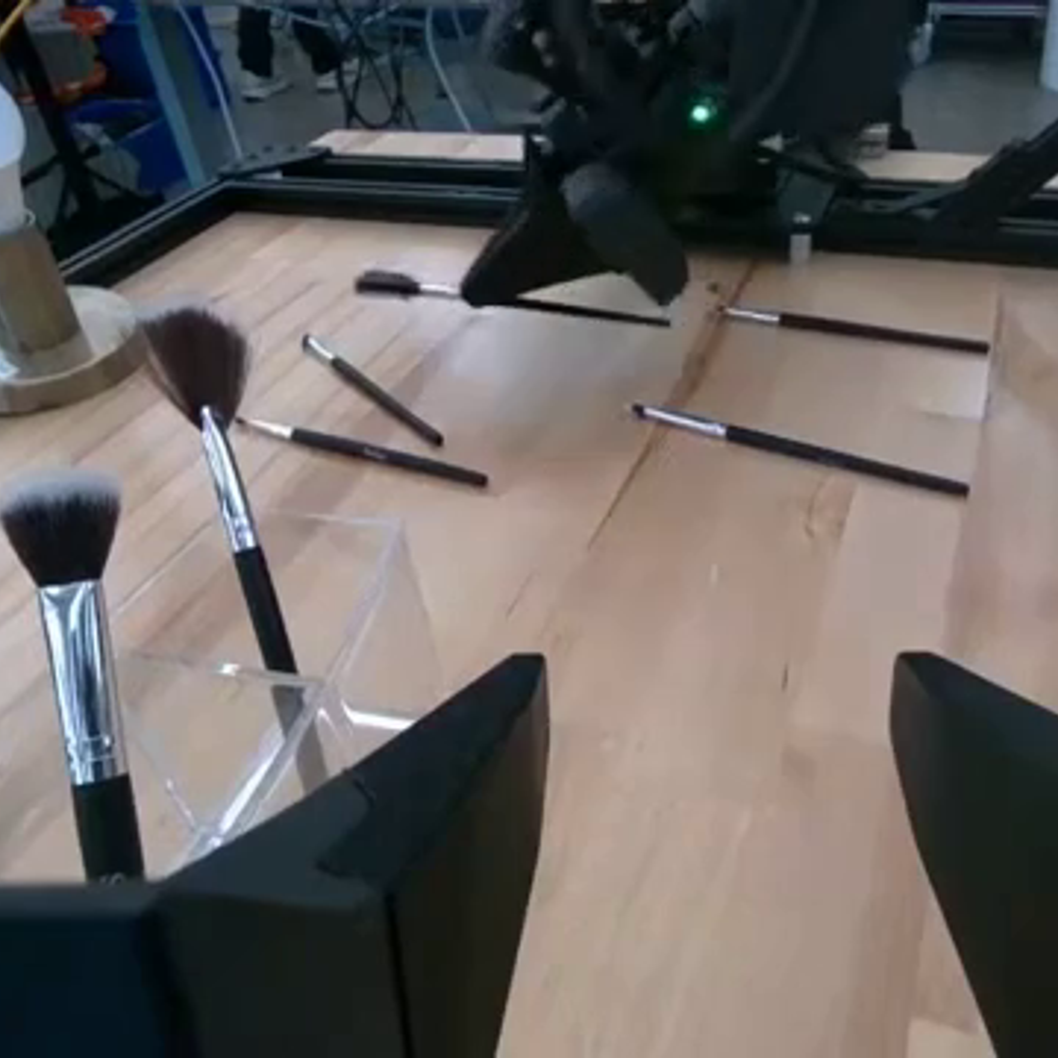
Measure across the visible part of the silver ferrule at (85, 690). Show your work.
Physical size ≈ 4.5 cm
Edges: (68, 586), (101, 780)
Apparent size = √((101 - 68)² + (780 - 586)²) = 197 px
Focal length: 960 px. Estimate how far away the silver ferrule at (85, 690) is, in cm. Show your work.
Depth = focal length × physical size / apparent size = 960 × 4.5 / 197 = 21.9 cm
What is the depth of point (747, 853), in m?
0.262
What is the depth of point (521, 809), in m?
0.091
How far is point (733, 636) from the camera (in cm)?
32.6
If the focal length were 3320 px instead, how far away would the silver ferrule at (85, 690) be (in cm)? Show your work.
Depth = focal length × physical size / apparent size = 3320 × 4.5 / 197 = 75.8 cm
